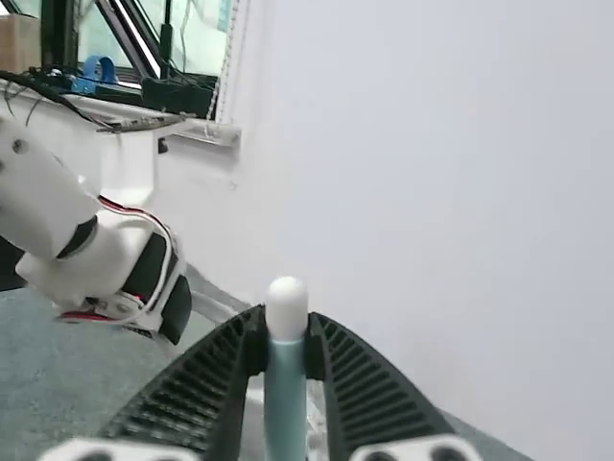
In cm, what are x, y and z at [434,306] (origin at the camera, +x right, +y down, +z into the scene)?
(13.9, 9.0, 51.3)

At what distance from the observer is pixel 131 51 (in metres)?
1.322

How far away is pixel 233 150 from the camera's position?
694 mm

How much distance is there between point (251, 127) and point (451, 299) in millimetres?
390

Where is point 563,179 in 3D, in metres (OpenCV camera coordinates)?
(0.248, -0.052, 0.436)

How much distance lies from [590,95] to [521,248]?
163mm

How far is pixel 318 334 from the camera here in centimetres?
11.5

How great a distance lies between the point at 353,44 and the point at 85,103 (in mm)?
574

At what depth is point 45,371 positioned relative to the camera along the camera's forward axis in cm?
45.9

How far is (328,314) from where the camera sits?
0.599 m

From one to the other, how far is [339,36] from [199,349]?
0.565m

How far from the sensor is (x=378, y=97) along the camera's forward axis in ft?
1.808

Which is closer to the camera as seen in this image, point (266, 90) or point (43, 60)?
point (266, 90)

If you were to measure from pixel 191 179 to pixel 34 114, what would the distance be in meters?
0.561

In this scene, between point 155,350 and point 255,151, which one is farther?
point 255,151

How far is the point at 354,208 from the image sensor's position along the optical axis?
0.572 m

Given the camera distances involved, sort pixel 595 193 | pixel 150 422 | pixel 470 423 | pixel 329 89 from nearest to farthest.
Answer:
pixel 150 422 < pixel 595 193 < pixel 470 423 < pixel 329 89

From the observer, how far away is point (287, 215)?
63.5 centimetres

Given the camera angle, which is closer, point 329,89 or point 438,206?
point 438,206

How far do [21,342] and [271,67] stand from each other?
485 mm

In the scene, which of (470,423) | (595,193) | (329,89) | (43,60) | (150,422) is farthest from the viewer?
(43,60)

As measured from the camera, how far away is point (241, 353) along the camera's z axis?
4.11 inches

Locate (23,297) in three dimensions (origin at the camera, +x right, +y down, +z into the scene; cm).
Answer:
(-40.5, 9.1, 59.8)
